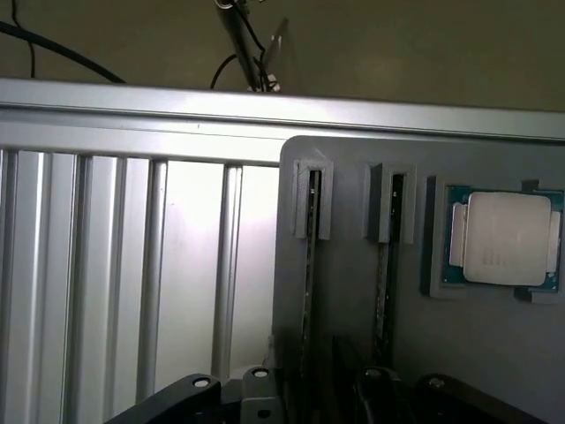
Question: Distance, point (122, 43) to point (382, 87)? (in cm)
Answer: 80.2 cm

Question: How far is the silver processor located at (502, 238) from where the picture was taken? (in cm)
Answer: 15.7 cm

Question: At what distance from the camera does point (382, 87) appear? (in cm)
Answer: 102.8 cm

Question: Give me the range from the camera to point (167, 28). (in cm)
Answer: 105.0 cm

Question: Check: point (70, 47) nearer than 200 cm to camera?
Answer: Yes

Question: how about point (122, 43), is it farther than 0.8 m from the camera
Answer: Yes

